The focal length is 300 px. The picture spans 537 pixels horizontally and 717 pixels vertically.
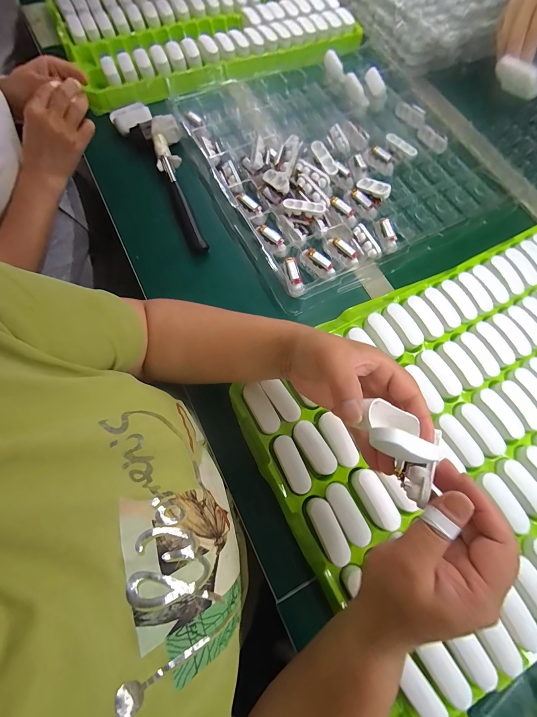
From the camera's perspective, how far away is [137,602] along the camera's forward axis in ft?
0.64

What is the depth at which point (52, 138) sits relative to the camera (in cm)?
40.6

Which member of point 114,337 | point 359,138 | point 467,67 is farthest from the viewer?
point 467,67

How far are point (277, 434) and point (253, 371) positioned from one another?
9.0 cm

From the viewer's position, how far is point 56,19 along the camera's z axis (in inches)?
22.94

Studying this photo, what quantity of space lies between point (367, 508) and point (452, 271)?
0.35m

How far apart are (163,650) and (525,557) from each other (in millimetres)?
353

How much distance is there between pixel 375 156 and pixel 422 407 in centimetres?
46.4

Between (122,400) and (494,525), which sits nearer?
(494,525)

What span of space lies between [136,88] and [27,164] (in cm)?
26.9

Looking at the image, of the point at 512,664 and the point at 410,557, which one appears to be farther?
the point at 512,664

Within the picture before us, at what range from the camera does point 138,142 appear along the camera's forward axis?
0.51m

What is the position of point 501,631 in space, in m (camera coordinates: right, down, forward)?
(0.232, 0.271, 0.297)

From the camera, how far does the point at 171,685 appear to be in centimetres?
18.2

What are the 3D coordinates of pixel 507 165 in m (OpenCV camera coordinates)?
(0.409, -0.330, 0.511)

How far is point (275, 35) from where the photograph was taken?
56.5 centimetres

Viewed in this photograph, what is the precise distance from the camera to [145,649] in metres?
0.19

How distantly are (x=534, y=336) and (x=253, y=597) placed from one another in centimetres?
52.7

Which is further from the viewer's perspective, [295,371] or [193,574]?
[295,371]

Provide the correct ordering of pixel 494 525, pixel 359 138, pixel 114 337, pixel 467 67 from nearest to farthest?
1. pixel 494 525
2. pixel 114 337
3. pixel 359 138
4. pixel 467 67

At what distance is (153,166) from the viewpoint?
1.611 feet

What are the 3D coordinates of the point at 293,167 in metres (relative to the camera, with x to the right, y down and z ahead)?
(0.039, -0.297, 0.465)

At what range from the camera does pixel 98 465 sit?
195mm
